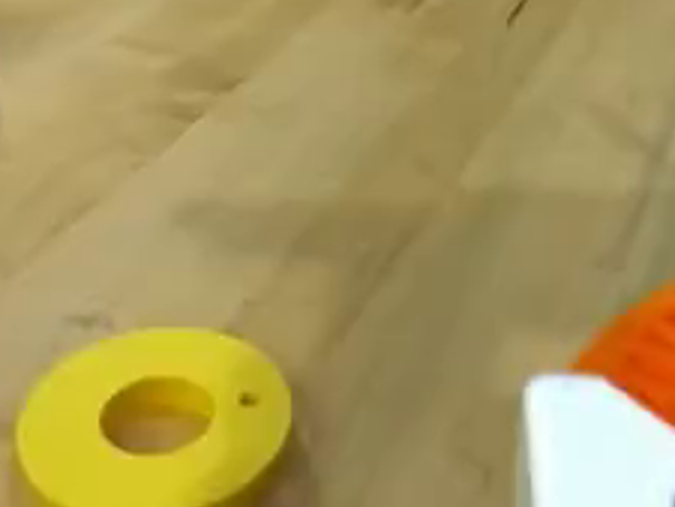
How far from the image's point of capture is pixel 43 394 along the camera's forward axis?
15.12 inches

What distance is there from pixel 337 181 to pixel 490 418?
6.58 inches

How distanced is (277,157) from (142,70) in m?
0.116

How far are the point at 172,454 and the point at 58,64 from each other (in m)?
0.316

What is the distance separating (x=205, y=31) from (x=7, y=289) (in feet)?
0.801

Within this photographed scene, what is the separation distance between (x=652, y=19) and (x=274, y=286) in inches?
13.86

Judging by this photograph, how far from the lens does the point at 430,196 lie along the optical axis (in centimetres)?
51.1

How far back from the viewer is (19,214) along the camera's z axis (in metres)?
0.497

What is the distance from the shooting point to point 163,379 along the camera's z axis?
1.284 feet

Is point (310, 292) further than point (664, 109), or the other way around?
point (664, 109)

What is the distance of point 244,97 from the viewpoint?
584 millimetres

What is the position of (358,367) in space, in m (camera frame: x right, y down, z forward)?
(0.009, 0.043, 0.416)

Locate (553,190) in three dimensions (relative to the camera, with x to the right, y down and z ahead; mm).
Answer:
(104, -30, 514)

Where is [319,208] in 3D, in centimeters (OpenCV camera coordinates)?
(-0.7, -2.1, 50.2)

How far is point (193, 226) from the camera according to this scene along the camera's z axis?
49.1cm

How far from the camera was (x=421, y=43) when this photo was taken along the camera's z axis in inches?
25.20

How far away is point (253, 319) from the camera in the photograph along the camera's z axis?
440 millimetres

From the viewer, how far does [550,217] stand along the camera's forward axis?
498 mm

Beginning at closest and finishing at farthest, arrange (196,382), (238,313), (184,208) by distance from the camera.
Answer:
(196,382) → (238,313) → (184,208)

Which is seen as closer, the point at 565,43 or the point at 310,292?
the point at 310,292

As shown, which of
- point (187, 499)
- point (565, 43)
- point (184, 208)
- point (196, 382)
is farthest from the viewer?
point (565, 43)

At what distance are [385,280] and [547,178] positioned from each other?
0.115 meters
